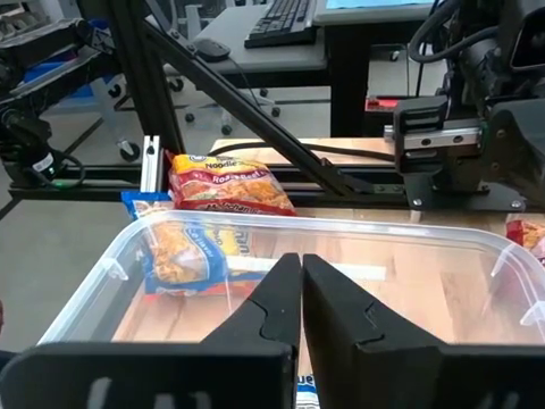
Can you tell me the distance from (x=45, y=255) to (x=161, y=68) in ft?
5.62

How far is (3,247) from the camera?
1.84m

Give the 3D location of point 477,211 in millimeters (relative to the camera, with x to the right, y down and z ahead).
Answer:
(240, 9, 433)

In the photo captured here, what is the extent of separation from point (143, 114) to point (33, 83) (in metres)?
0.23

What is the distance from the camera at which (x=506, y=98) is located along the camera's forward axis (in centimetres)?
23.1

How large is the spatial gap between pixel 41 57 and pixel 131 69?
0.747 feet

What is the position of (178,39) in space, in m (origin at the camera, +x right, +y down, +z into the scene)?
(-0.098, -0.174, 0.385)

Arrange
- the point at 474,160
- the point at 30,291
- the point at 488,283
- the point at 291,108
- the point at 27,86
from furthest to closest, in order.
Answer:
the point at 291,108, the point at 30,291, the point at 27,86, the point at 474,160, the point at 488,283

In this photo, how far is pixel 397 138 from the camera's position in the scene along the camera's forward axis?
0.26 metres

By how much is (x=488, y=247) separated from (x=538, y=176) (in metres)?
0.05

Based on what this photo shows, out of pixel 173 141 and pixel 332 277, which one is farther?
pixel 173 141

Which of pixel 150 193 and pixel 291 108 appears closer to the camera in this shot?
pixel 150 193

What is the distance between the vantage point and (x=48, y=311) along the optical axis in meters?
1.48

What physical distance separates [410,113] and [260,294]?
21.5cm

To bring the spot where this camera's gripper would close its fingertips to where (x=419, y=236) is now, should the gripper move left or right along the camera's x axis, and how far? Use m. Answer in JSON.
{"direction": "right", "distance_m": 0.081}

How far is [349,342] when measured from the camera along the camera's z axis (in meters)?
0.06

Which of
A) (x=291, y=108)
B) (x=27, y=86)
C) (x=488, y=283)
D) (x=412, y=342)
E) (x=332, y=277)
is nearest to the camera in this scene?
(x=412, y=342)

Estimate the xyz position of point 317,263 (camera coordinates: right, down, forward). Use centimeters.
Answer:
(1.2, 1.5, 9.7)

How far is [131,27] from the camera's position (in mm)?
370

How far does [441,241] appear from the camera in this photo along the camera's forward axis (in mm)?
225

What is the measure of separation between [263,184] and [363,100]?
17.88 inches

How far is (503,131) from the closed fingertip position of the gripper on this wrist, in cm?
18.5

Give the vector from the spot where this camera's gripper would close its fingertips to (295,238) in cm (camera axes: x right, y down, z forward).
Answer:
(0.7, 0.4, 14.8)

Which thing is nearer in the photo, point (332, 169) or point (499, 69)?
point (499, 69)

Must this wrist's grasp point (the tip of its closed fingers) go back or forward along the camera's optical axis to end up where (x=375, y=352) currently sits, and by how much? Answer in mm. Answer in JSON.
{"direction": "back", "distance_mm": 55}

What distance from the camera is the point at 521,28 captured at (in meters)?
0.21

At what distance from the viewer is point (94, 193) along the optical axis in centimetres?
54.9
